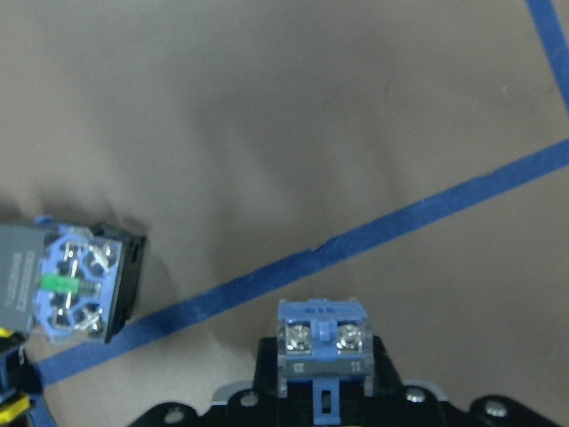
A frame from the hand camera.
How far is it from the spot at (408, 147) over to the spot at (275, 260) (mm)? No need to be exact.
approx 70 millimeters
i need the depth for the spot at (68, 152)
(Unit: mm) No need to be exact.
The spot at (68, 152) sits about 156 millimeters away.
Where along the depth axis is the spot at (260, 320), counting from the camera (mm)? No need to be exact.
Approximately 163 millimeters.
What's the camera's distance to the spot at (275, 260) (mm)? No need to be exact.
Roughly 163 millimeters from the viewpoint.
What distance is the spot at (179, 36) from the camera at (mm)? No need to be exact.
Looks like 157 millimeters.
